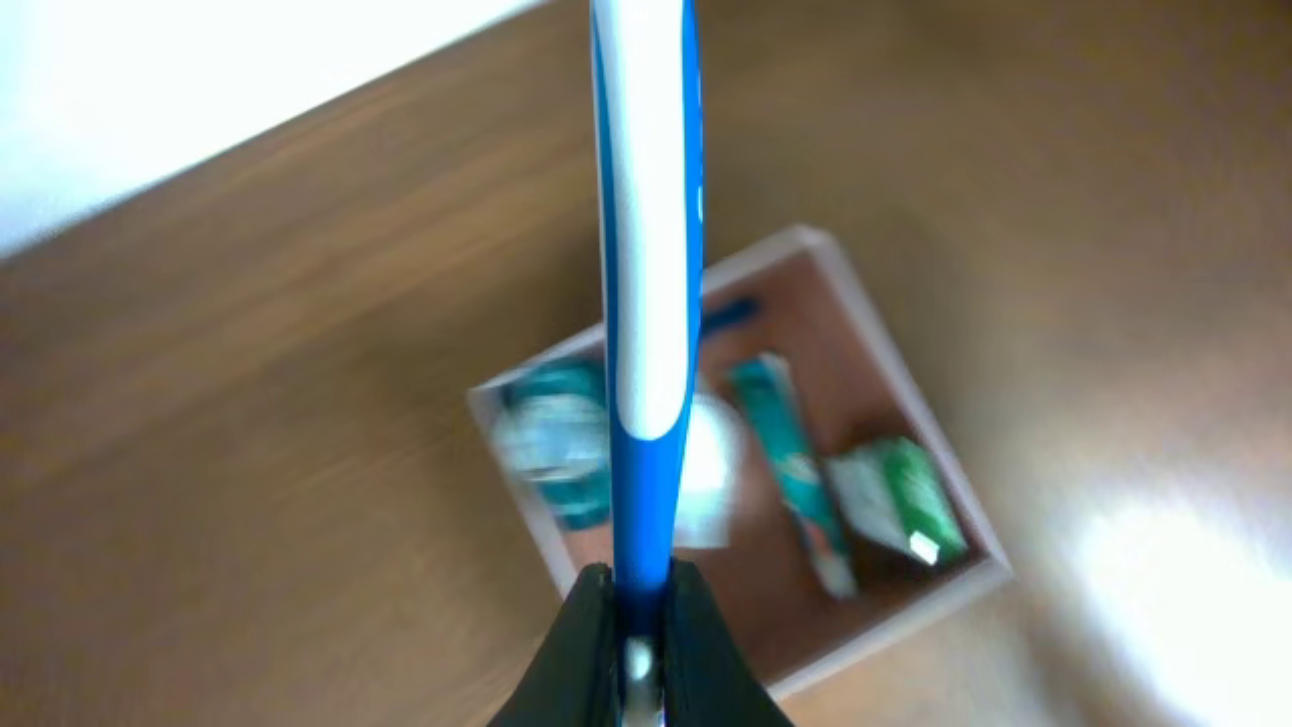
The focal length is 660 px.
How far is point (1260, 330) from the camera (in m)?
0.42
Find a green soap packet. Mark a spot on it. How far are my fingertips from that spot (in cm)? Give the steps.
Where the fingertips would meet: pixel (641, 597), depth ≈ 9.5 cm
Green soap packet: pixel (895, 505), depth ≈ 32.2 cm
Ahead = object depth - fingertip depth = 32.2 - 9.5 = 22.7 cm
Right of the fingertips ≈ 12.3 cm
Down from the fingertips ≈ 3.6 cm
Distance = √(ahead² + right² + down²) = √(22.7² + 12.3² + 3.6²) = 26.1 cm
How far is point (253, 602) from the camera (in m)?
0.40
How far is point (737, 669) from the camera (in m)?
0.06
